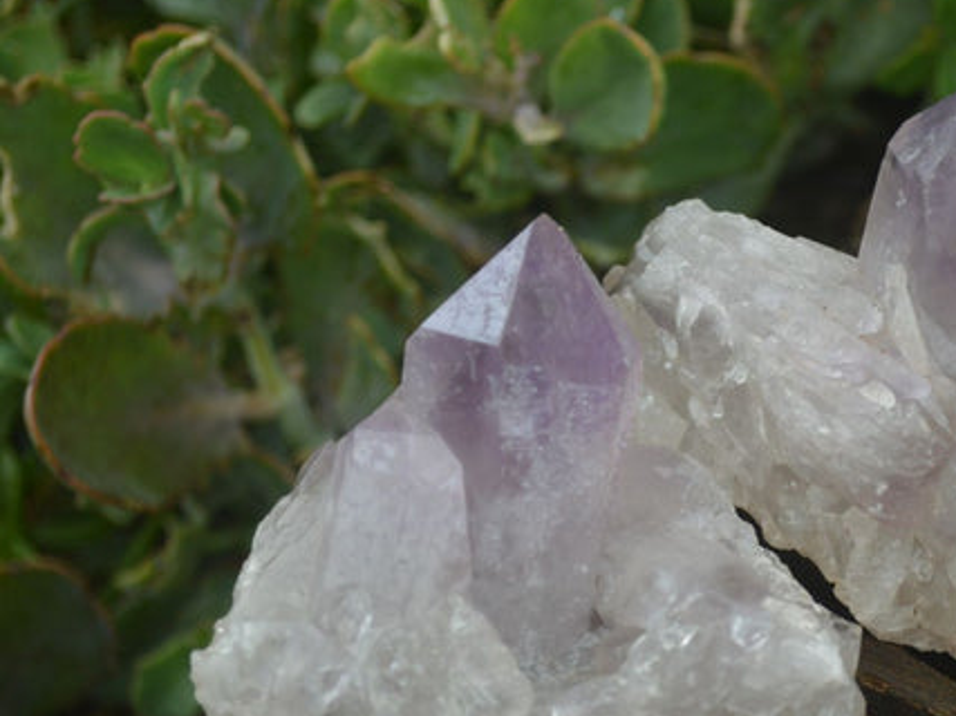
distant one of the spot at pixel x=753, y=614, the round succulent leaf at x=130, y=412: round succulent leaf at x=130, y=412
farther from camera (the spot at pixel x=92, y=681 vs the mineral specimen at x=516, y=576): spot at pixel x=92, y=681
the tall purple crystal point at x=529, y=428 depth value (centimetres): 34.8
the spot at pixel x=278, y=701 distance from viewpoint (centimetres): 34.4
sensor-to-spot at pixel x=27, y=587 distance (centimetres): 46.8
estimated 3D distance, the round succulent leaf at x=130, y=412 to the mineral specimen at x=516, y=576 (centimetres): 12.8
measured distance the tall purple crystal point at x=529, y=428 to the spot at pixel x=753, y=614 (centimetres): 4.2
